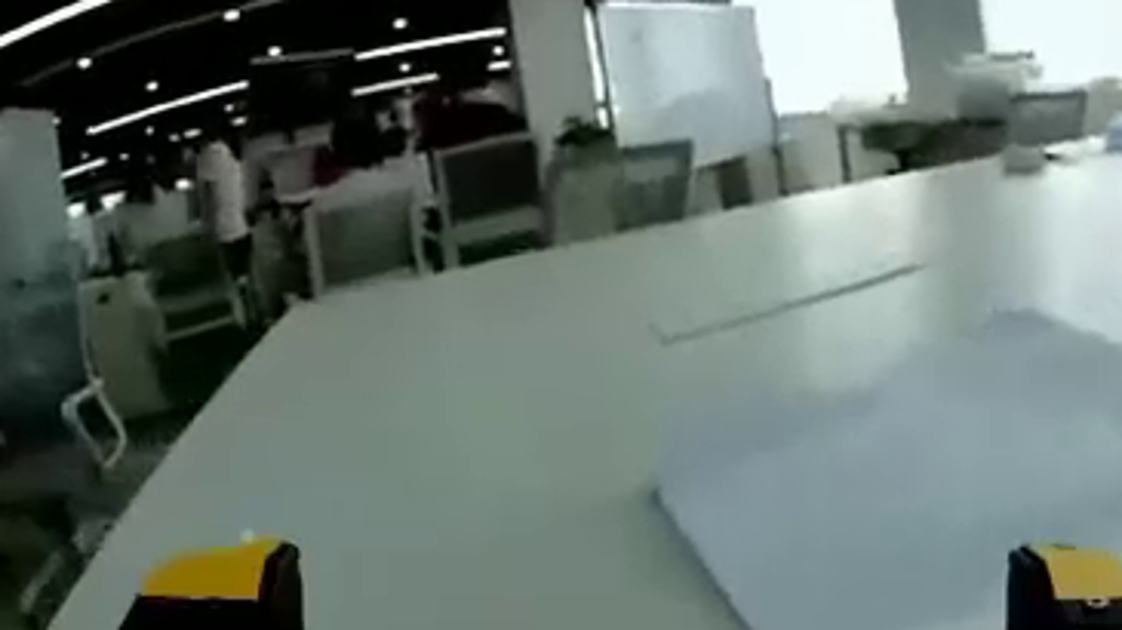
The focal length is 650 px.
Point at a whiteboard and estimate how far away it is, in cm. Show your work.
Position in the image: (683, 59)
Endpoints: (678, 2), (696, 160)
Span in the image = √((696 - 678)² + (160 - 2)²) = 159 px
Real span ≈ 58.6 cm
Depth = focal length × real span / span in the image = 650 × 58.6 / 159 = 239.6 cm
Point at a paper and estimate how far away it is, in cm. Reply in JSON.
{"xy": [853, 527], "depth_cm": 25.7}
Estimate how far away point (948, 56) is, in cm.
289.8
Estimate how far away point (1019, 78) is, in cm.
217.5
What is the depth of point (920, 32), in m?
3.020
